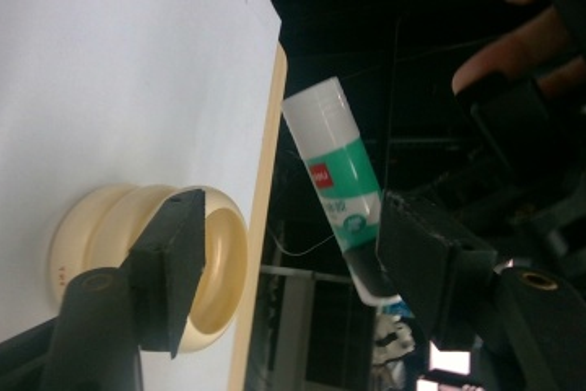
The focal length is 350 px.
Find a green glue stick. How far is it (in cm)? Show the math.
Location: (316, 111)
Edges: (307, 90), (396, 301)
Size in pixels = sqrt((396 - 307)^2 + (301 - 90)^2) = 229 px
Physical size: about 9.1 cm
Distance from the camera = focal length * physical size / size in pixels = 350 * 9.1 / 229 = 13.9 cm
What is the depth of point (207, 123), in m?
0.376
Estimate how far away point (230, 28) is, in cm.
41.1
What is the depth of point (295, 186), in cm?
191.7
